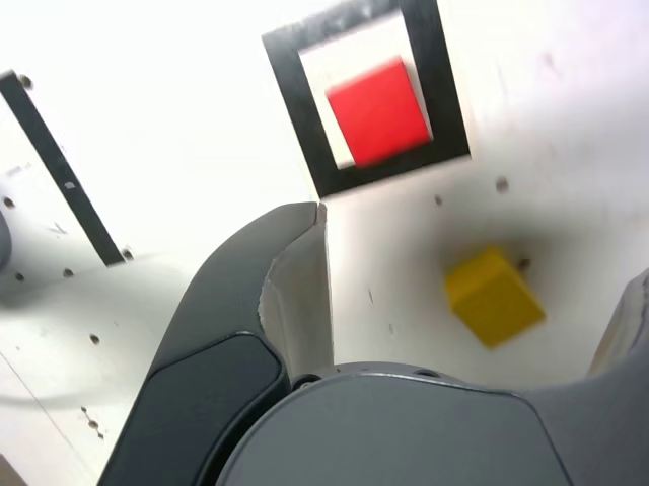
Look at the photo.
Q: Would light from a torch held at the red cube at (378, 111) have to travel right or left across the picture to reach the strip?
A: left
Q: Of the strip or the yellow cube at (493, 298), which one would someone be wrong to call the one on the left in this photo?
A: the yellow cube
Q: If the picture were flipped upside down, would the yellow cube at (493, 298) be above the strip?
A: yes
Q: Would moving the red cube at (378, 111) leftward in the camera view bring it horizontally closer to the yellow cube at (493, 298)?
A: no
